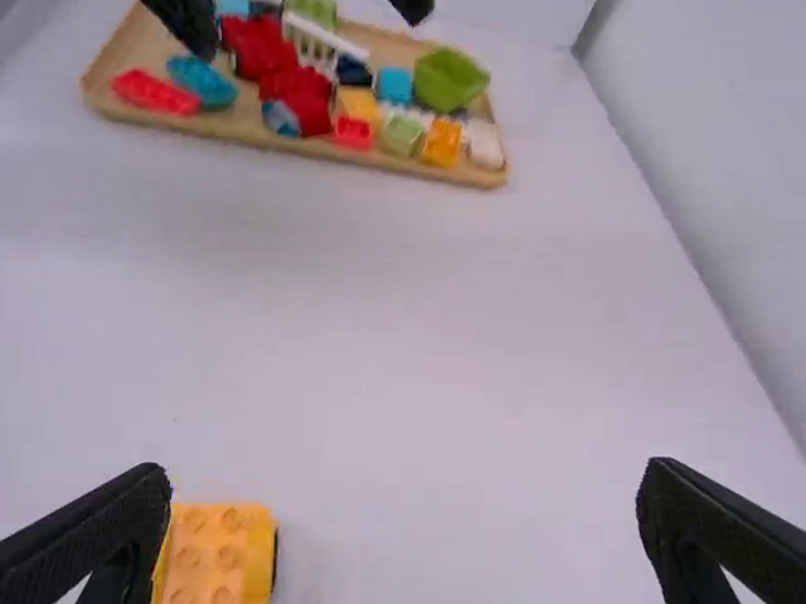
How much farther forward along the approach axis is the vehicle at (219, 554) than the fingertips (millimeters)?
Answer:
72 millimeters
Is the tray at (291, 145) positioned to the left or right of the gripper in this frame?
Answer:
left
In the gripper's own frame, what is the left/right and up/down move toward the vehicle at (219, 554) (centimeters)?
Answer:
left by 8.0 centimeters, then down by 11.4 centimeters
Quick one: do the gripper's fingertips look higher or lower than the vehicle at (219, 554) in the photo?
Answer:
higher
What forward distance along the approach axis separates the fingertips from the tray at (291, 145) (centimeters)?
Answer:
36.9 centimeters
